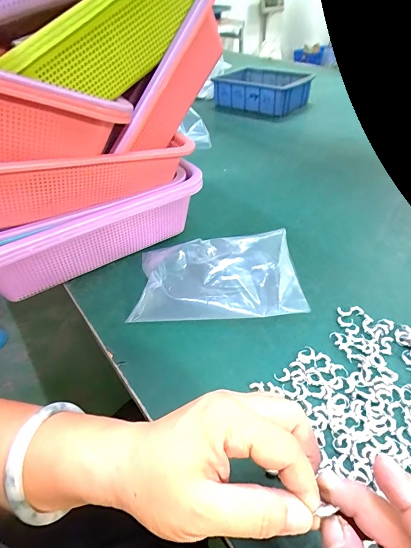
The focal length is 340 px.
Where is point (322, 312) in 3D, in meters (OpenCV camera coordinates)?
(0.129, 0.042, 0.377)

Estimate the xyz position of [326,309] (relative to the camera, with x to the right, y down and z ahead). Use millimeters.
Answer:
(135, 39, 380)

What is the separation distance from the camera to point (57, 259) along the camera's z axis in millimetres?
384

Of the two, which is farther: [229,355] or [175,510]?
[229,355]

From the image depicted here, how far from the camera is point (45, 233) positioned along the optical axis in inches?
13.72

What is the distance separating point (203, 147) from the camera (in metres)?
0.761

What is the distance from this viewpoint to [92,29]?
0.322 m

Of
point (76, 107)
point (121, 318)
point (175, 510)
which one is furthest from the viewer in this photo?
point (121, 318)

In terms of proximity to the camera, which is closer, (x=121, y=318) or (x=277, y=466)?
(x=277, y=466)

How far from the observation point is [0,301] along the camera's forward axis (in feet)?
4.943

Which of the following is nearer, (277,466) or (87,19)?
(277,466)

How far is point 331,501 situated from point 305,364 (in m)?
0.156

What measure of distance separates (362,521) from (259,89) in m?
0.974

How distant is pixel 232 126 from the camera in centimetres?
88.8

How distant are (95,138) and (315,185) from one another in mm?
393

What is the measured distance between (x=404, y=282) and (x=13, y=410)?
0.417m

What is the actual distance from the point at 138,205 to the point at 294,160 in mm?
415

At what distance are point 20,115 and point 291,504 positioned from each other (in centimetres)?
36.1

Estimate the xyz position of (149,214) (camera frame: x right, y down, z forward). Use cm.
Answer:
(-6.8, -7.3, 41.9)

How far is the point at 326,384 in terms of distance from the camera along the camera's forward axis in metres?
0.306

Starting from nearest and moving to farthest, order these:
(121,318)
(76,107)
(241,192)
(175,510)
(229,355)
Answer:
(175,510), (76,107), (229,355), (121,318), (241,192)

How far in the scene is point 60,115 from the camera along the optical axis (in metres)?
0.299

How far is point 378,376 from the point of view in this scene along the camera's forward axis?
0.310 metres
